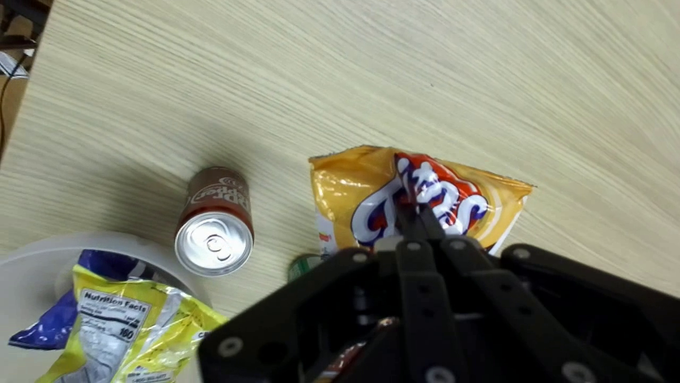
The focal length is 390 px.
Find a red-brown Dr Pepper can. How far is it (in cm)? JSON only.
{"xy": [213, 235], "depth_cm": 28.6}
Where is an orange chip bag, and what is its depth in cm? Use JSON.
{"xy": [369, 177], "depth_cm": 17.2}
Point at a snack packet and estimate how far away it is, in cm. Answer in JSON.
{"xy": [142, 325], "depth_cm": 29.3}
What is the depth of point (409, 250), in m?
0.12
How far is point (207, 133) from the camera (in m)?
0.36
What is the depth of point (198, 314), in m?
0.31
